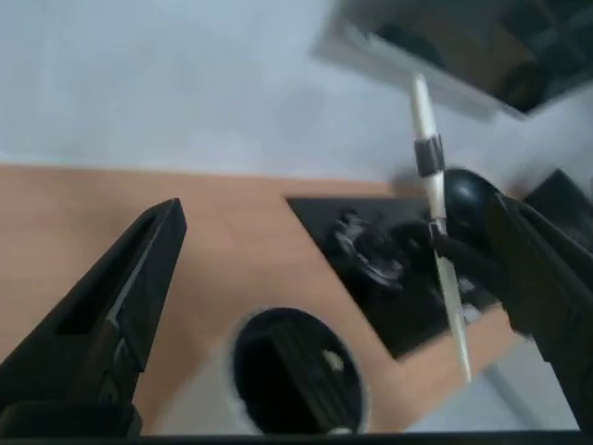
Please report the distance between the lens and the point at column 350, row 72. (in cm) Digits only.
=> 82.7
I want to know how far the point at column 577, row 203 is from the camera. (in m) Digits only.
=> 1.652
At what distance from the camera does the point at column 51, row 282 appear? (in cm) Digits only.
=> 50.5
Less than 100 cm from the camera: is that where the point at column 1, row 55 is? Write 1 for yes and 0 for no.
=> 1
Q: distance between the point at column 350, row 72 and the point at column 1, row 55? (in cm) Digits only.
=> 58.7
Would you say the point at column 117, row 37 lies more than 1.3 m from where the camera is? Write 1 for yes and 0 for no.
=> 0
